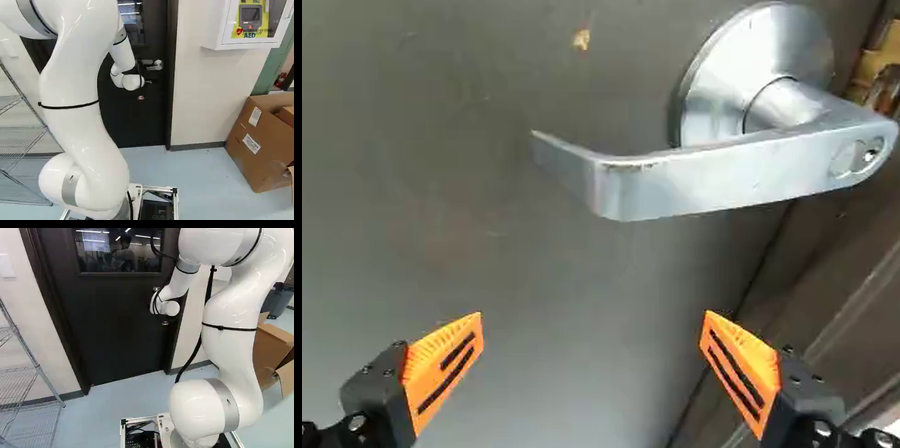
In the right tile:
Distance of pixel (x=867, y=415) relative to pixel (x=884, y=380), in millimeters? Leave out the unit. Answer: 35
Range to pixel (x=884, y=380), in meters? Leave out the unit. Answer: 0.178
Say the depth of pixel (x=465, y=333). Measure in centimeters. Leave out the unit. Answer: 14.7
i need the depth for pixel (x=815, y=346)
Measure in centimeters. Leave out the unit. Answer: 21.2
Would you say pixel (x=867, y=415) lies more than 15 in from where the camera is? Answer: No
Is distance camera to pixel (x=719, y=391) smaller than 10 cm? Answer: No
